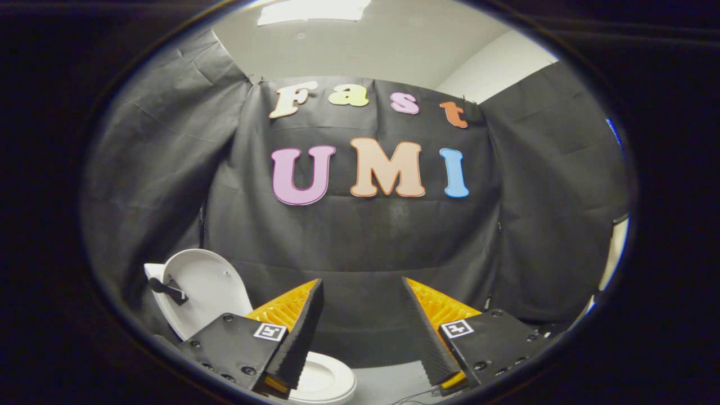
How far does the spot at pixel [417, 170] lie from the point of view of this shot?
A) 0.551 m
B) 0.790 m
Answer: B
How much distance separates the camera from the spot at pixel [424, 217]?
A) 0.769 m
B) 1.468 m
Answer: A
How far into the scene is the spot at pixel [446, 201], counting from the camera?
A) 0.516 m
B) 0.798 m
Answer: B
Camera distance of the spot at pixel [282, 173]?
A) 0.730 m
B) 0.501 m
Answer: A
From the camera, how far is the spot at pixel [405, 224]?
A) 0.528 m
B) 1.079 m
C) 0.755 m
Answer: C
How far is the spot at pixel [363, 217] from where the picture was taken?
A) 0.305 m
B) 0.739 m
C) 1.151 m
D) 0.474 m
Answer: B
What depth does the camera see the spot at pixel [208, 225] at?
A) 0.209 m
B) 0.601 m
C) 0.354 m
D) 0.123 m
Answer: B
